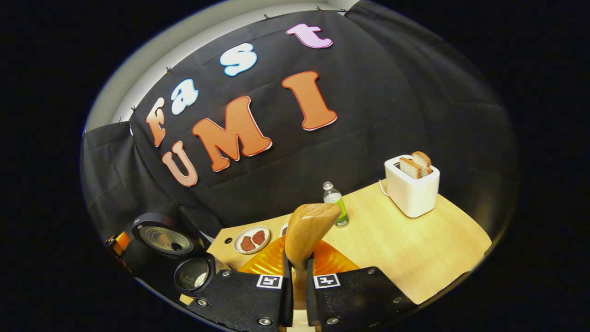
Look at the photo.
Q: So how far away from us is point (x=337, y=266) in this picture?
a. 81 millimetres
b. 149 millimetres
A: a
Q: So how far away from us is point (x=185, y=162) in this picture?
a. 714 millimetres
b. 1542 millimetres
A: a
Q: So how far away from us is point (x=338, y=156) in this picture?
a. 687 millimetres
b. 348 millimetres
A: a
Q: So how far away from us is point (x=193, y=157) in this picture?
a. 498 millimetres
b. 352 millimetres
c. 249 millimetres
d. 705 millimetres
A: d
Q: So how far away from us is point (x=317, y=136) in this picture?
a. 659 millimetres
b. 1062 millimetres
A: a
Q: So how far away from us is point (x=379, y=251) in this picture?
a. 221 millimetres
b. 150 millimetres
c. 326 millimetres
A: c
